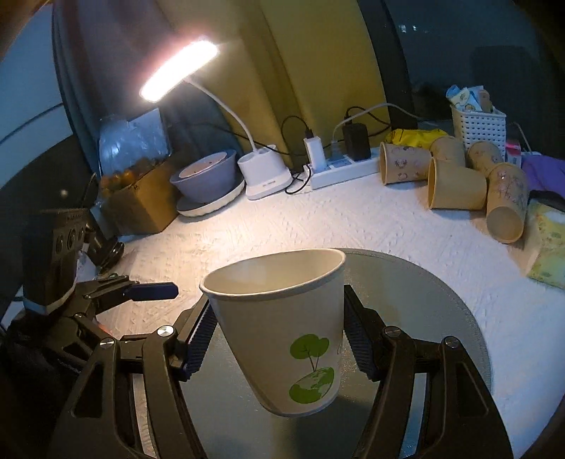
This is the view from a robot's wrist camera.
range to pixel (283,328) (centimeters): 8
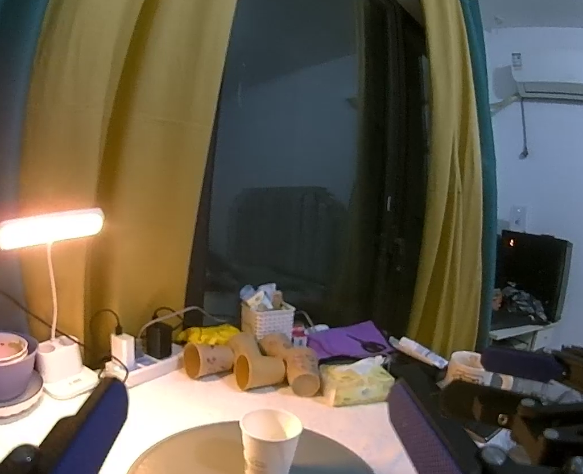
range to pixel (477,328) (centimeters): 124
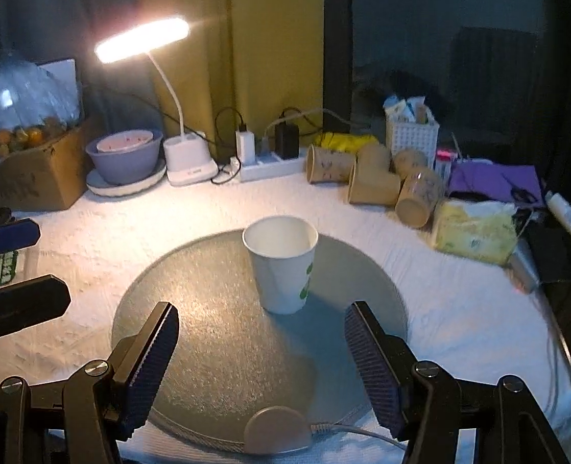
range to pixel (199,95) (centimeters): 57
